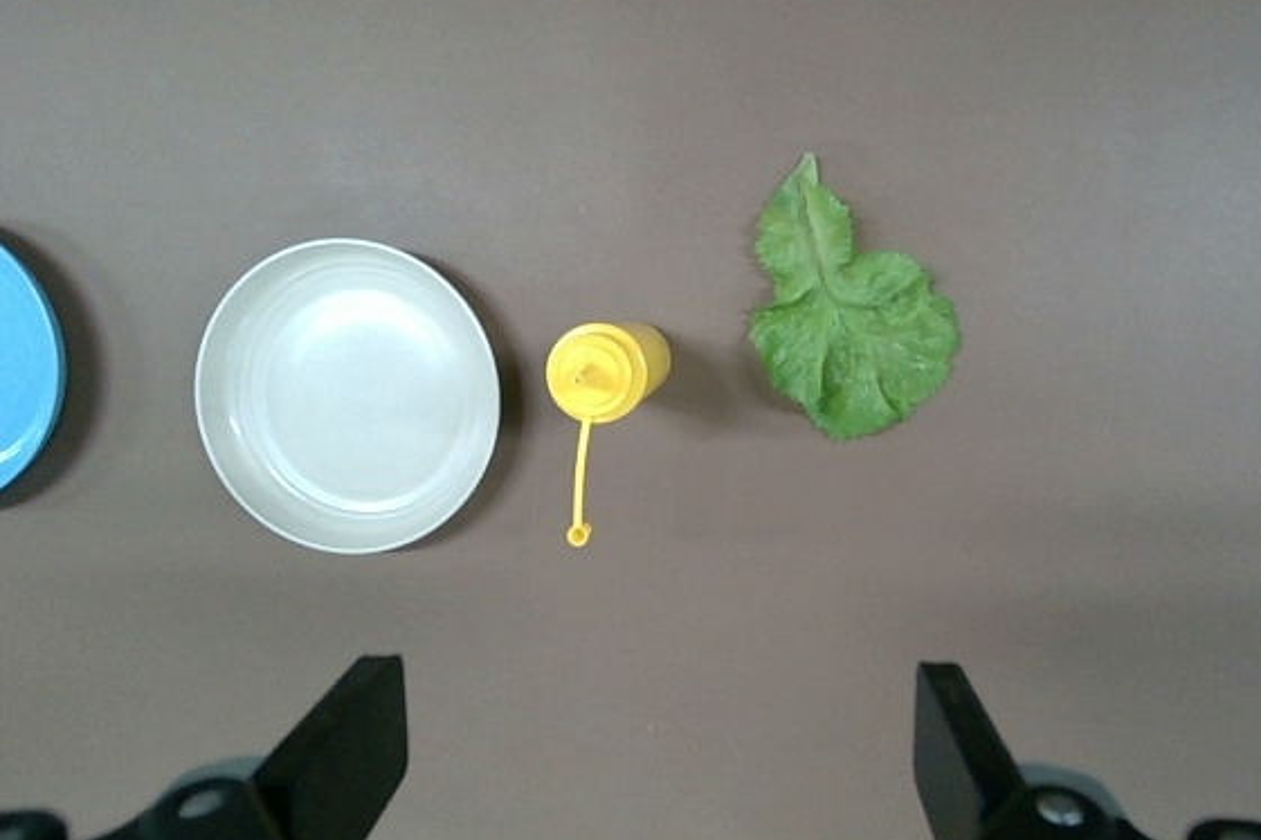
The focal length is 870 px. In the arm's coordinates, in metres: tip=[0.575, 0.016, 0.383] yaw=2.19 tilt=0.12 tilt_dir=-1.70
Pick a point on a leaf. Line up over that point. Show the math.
Leaf: at (857, 338)
Where the gripper would land: (755, 438)
Error right in the picture ~ 0.063 m
Error up in the picture ~ 0.062 m
Picture right, in the arm's axes = (cos(yaw), sin(yaw)) = (cos(2.19), sin(2.19)) = (-0.580, 0.814)
Picture up, in the arm's axes = (-sin(yaw), cos(yaw)) = (-0.814, -0.580)
Move = error right * picture right + error up * picture up = 0.063 * (-0.580, 0.814) + 0.062 * (-0.814, -0.580) = (-0.087, 0.015) m
Goal = tip + move = (0.575, 0.016) + (-0.087, 0.015) = (0.488, 0.031) m
Distance to move = sqrt((-0.087)**2 + 0.015**2) = 0.088 m
Lined up before moving (within 0.02 m)? 0.088 >= 0.02, so no
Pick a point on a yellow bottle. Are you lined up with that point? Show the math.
Yellow bottle: at (608, 367)
Where the gripper would land: (755, 438)
Error right in the picture ~ -0.061 m
Error up in the picture ~ 0.051 m
Picture right, in the arm's axes = (cos(yaw), sin(yaw)) = (cos(2.19), sin(2.19)) = (-0.580, 0.814)
Picture up, in the arm's axes = (-sin(yaw), cos(yaw)) = (-0.814, -0.580)
Move = error right * picture right + error up * picture up = -0.061 * (-0.580, 0.814) + 0.051 * (-0.814, -0.580) = (-0.006, -0.079) m
Goal = tip + move = (0.575, 0.016) + (-0.006, -0.079) = (0.569, -0.063) m
Distance to move = sqrt((-0.006)**2 + (-0.079)**2) = 0.079 m
Lined up (within 0.02 m)? 0.079 >= 0.02, so no
